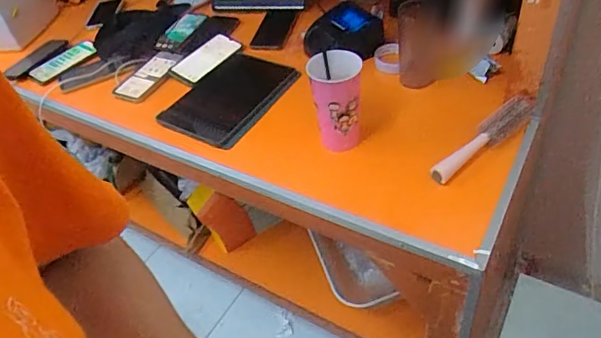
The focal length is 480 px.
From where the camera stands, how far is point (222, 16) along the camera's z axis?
4.406ft

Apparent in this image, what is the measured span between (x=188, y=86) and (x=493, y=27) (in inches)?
27.14

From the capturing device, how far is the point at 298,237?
5.102ft

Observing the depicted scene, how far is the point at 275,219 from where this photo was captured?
158.6 cm

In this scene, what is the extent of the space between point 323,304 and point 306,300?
0.215ft

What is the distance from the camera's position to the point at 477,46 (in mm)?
1132

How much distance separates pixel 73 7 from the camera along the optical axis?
58.84 inches

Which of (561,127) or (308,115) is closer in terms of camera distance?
(308,115)

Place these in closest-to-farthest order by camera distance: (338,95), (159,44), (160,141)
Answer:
(338,95)
(160,141)
(159,44)

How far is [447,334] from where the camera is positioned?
2.555 feet

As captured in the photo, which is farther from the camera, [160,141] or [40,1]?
[40,1]

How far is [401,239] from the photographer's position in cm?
68.1

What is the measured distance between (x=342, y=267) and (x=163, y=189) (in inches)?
27.94

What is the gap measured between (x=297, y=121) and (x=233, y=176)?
257 millimetres

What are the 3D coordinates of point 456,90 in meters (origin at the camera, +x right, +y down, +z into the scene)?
(0.304, -0.154, 0.924)

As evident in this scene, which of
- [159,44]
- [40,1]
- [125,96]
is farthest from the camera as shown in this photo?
[40,1]

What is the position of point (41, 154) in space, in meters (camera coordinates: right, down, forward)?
(-0.141, -0.008, 0.264)

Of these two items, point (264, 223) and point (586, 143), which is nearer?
point (586, 143)

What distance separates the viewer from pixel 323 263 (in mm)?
1499

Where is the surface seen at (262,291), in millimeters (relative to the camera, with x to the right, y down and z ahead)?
(-126, 410, 1615)

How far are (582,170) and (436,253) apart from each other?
0.938 metres

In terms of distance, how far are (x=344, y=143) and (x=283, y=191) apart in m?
0.150

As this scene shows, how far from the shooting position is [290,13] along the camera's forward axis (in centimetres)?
139.3
